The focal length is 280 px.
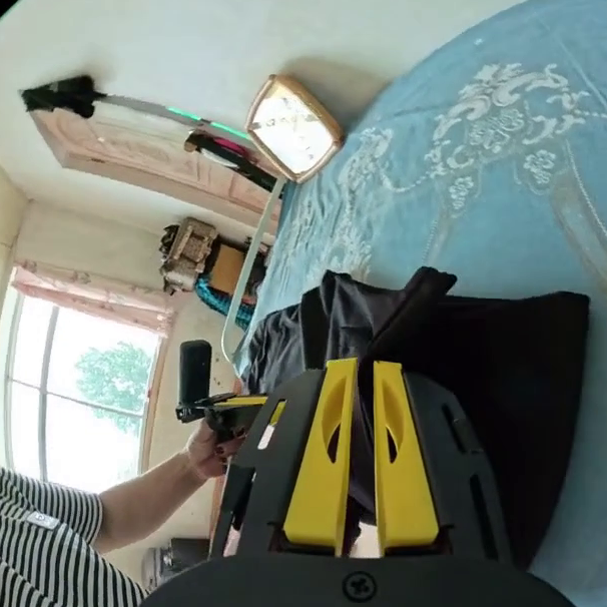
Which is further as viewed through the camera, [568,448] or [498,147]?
[498,147]

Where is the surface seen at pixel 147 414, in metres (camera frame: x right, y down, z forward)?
(-2.132, 1.317, 3.311)

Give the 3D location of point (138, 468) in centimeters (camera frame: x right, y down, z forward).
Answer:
(-239.7, 204.9, 314.3)

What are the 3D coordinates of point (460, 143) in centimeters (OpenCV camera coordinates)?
(25.2, -29.8, 41.4)

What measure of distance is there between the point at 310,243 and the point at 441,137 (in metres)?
0.547

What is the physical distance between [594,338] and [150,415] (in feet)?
13.627

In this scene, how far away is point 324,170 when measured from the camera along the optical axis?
1.157 meters

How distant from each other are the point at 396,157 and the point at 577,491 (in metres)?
0.700

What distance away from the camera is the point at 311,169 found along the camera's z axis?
126.7 cm

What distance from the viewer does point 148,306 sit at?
3.361 meters

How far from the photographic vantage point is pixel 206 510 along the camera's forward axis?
3.348m

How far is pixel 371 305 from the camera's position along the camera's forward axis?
0.435 meters

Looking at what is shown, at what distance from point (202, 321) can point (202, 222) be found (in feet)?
4.305

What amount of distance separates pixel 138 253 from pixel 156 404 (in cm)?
190.7

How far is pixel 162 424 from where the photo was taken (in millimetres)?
3349

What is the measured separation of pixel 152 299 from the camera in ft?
11.119

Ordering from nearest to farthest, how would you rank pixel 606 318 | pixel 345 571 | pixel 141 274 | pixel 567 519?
1. pixel 345 571
2. pixel 567 519
3. pixel 606 318
4. pixel 141 274

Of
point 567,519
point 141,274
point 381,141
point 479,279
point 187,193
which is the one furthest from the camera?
point 141,274

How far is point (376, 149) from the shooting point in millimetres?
739

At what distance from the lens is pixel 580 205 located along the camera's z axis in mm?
192

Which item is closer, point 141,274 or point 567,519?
point 567,519

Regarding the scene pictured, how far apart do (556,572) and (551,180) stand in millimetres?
396

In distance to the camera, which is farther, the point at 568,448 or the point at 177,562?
the point at 177,562
